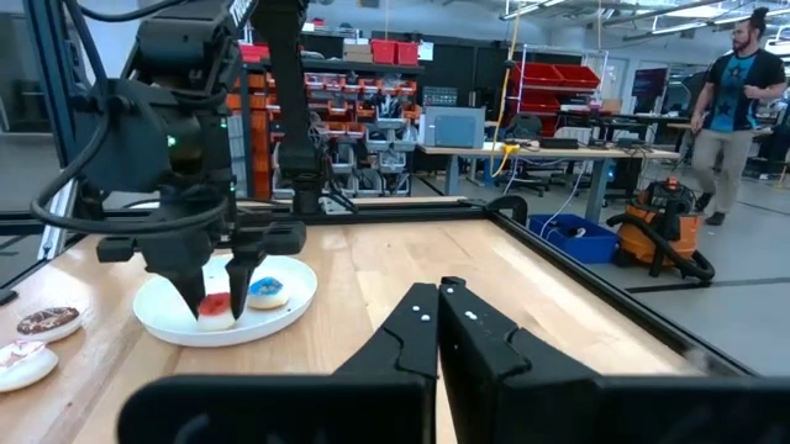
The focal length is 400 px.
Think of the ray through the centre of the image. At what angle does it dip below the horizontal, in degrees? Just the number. 19
